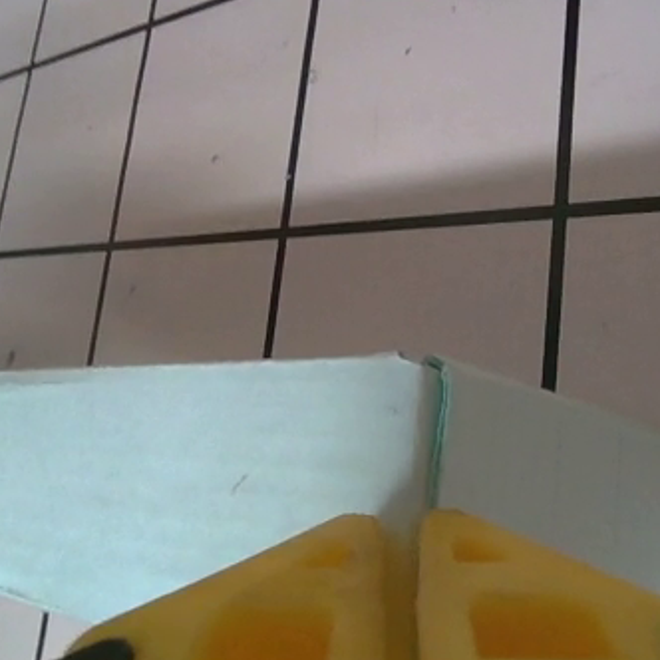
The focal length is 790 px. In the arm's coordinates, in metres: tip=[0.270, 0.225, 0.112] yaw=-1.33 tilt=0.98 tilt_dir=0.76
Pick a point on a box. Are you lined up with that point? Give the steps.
Box: pixel (146, 480)
Going straight down, the gripper lands at: (610, 550)
Offset right in the image ≈ -0.048 m
Offset up in the image ≈ 0.012 m
Image right, in the arm's axes = (cos(yaw), sin(yaw)) = (cos(-1.33), sin(-1.33)) = (0.238, -0.971)
Image up, in the arm's axes = (-sin(yaw), cos(yaw)) = (0.971, 0.238)
Move = offset right × image right + offset up × image up = -0.048 × (0.238, -0.971) + 0.012 × (0.971, 0.238) = (0.000, 0.049) m
New position = tip + move = (0.270, 0.225) + (0.000, 0.049) = (0.270, 0.274) m
Distance to move = √(0.000² + 0.049²) = 0.049 m
Lined up (within 0.02 m)? 0.049 ≥ 0.02, so no
